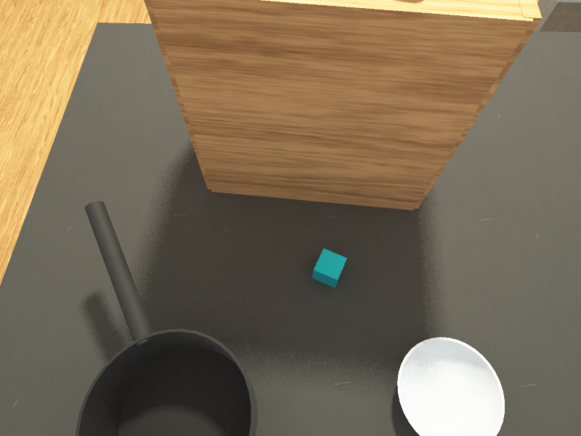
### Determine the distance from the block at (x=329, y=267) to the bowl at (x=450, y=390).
8.2 inches.

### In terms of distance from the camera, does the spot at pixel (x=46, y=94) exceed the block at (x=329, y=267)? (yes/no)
Yes.

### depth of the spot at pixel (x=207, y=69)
15.0 inches.

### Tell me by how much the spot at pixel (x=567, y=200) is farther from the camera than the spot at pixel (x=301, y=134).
5.7 inches.

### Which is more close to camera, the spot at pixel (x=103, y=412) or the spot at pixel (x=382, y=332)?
The spot at pixel (x=103, y=412).

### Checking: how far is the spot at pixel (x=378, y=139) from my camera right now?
17.7 inches.

